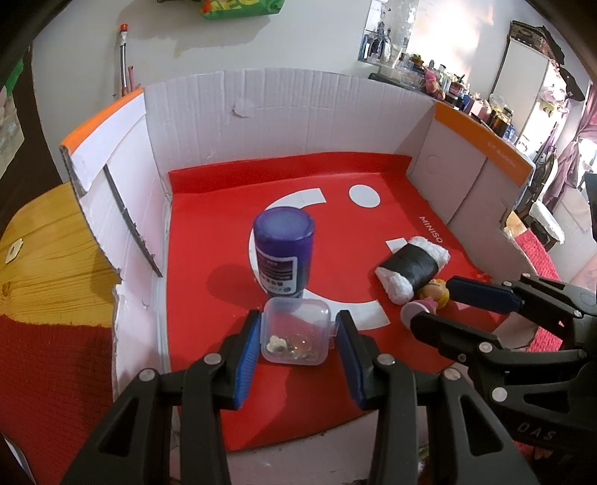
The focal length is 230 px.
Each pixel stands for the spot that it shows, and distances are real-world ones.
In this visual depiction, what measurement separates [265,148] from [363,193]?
0.337 ft

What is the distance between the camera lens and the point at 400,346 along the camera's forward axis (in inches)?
4.90

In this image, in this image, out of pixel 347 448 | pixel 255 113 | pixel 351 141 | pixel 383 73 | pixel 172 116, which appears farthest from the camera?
pixel 383 73

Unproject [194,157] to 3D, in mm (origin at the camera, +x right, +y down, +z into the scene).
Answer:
(-87, -83, 162)

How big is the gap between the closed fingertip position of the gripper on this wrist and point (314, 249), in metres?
0.055

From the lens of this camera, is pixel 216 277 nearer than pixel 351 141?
Yes

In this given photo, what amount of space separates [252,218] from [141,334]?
0.119m

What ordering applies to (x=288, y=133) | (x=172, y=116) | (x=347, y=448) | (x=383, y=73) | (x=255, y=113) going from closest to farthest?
(x=347, y=448), (x=172, y=116), (x=255, y=113), (x=288, y=133), (x=383, y=73)

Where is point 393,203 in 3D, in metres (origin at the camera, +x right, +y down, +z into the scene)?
(0.094, -0.054, 0.210)

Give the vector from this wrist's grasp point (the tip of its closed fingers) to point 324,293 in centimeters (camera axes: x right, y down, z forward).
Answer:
(1.6, -1.2, 1.4)

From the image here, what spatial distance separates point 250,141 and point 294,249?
0.419ft

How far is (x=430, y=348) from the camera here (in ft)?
0.405

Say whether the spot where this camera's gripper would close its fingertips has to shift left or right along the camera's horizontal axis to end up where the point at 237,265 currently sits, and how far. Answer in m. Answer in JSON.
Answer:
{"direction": "left", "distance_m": 0.041}

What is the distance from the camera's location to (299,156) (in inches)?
7.64

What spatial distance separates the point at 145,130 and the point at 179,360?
15.8 centimetres

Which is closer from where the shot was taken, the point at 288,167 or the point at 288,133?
the point at 288,133

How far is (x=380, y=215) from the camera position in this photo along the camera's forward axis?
0.650ft

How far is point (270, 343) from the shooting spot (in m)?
0.105

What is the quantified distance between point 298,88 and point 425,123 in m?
0.144

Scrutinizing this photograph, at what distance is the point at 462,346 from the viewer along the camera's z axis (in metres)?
0.082

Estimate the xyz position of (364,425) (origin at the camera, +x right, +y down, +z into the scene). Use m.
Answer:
(0.033, 0.084, 0.090)

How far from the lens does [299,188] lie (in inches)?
8.07

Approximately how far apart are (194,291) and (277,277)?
6.5 cm

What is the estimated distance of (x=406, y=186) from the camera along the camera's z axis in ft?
0.756

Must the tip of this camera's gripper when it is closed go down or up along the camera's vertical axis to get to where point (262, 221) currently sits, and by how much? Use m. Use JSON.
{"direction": "up", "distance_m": 0.051}

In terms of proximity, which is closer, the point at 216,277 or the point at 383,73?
the point at 216,277

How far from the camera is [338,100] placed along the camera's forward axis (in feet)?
0.532
